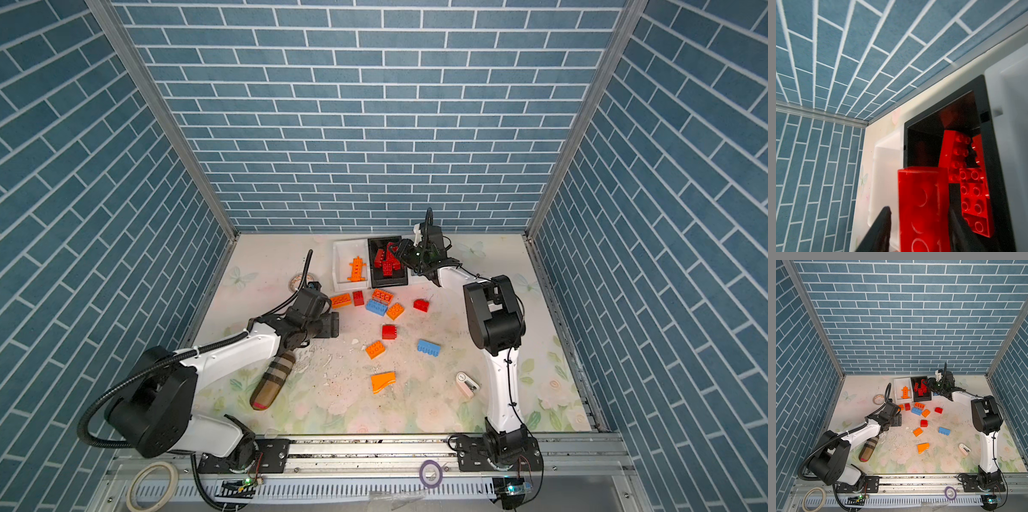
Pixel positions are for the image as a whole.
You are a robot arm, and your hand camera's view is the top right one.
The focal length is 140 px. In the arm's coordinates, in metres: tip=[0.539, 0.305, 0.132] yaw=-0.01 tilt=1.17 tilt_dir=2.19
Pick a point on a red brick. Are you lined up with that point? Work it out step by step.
Red brick: at (921, 209)
Spot straight below the gripper: (982, 205)
Error right in the picture ≈ 0.014 m (as if seen from straight overhead; perspective puts the point's pixel left of the landing spot)
Error up in the picture ≈ 0.002 m
Picture right, in the arm's axes = (cos(yaw), sin(yaw)) = (cos(-0.01), sin(-0.01)) = (1.000, -0.010)
Picture up, in the arm's axes = (-sin(yaw), cos(yaw)) = (0.010, 1.000)
Move = error right · picture right + error up · picture up = 0.014 · (1.000, -0.010) + 0.002 · (0.010, 1.000) = (0.014, 0.002) m
Target = tip + move = (0.539, 0.305) + (0.014, 0.002) = (0.553, 0.307) m
Length of the move = √(0.014² + 0.002²) = 0.014 m
Lined up (within 0.02 m)? 0.014 < 0.02, so yes
